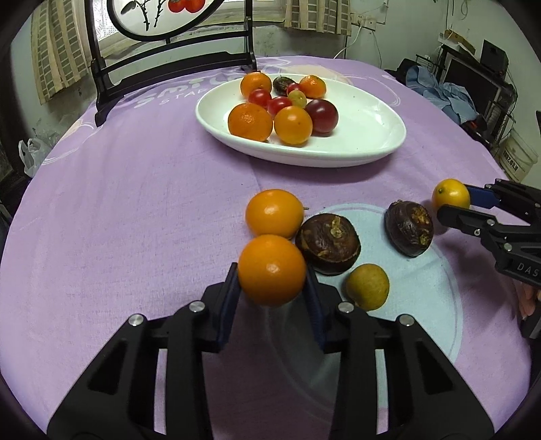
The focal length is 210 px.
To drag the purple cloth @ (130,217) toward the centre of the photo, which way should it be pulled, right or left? right
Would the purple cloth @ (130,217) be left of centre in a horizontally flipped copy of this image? no
